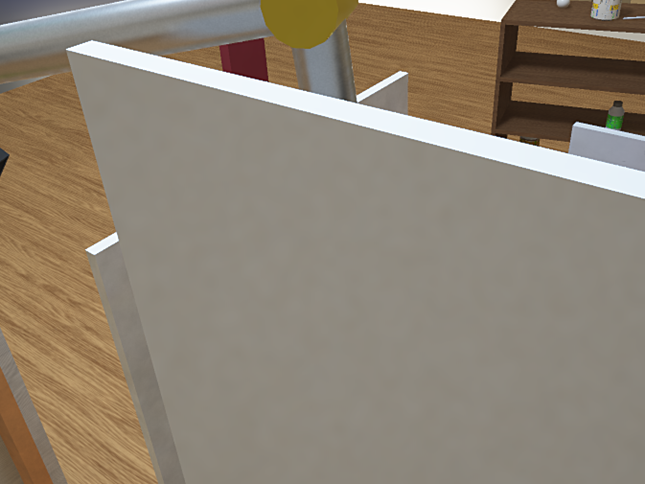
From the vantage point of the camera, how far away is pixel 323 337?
0.41 m

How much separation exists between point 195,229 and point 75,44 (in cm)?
21.0

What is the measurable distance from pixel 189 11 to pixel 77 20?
9.5 cm

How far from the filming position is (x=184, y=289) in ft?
1.59

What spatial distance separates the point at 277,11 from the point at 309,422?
29.5 centimetres

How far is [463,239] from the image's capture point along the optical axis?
11.84 inches

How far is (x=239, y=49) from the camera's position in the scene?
7.406 ft

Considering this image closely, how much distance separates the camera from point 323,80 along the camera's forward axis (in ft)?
1.71

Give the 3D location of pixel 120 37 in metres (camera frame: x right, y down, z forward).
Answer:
(-0.157, -0.159, 0.525)

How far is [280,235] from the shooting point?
383mm

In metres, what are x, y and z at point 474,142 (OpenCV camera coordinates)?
(0.065, -0.042, 0.285)

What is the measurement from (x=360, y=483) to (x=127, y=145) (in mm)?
276

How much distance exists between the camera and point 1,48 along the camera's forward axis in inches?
21.49

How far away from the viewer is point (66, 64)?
0.55 m

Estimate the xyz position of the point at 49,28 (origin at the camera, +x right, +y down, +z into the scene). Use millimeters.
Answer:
(-217, -170, 536)

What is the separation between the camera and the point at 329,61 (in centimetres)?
51.4

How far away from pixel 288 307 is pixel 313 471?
0.15m
